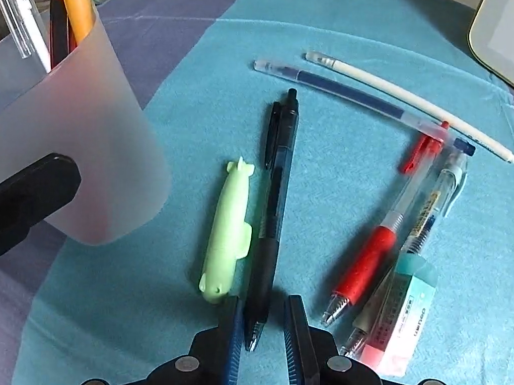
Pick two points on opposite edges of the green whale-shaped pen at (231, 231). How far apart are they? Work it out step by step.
Physical size ≈ 1.8 cm
Opposite edges: (211, 226), (251, 236)
Apparent size = √((251 − 211)² + (236 − 226)²) = 41 px
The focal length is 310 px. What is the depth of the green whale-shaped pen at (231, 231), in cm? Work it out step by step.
Depth = focal length × physical size ÷ apparent size = 310 × 1.8 ÷ 41 = 13.6 cm
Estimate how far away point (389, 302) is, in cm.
11.0
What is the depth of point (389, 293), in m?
0.113
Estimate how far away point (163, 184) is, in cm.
14.6
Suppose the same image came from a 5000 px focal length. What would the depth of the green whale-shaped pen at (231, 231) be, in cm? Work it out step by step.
Depth = focal length × physical size ÷ apparent size = 5000 × 1.8 ÷ 41 = 219.5 cm
